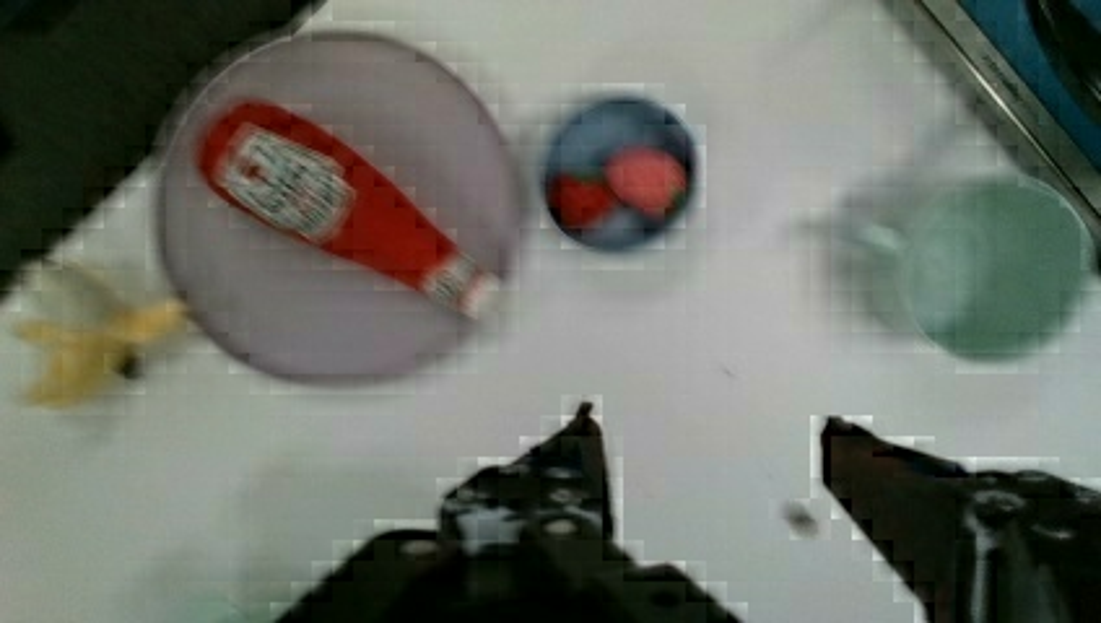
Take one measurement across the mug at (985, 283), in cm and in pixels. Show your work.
Actual size ≈ 13.0 cm
Endpoints: (944, 188), (1016, 355)
Size in the image = √((1016 − 944)² + (355 − 188)²) = 182 px
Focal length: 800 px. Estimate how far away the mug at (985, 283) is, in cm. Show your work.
Depth = focal length × actual size / size in the image = 800 × 13.0 / 182 = 57.1 cm
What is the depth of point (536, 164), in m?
0.594
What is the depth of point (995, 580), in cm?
11.7
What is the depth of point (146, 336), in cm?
56.8
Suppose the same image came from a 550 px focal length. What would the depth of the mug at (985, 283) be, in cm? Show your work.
Depth = focal length × actual size / size in the image = 550 × 13.0 / 182 = 39.3 cm
